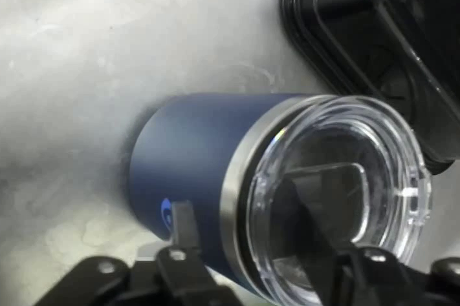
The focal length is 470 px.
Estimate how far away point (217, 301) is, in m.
0.098
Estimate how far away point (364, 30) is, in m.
0.278
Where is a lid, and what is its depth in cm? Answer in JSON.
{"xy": [339, 166], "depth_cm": 18.7}
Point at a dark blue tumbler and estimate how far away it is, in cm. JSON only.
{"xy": [239, 153], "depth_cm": 18.1}
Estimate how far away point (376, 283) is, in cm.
10.9
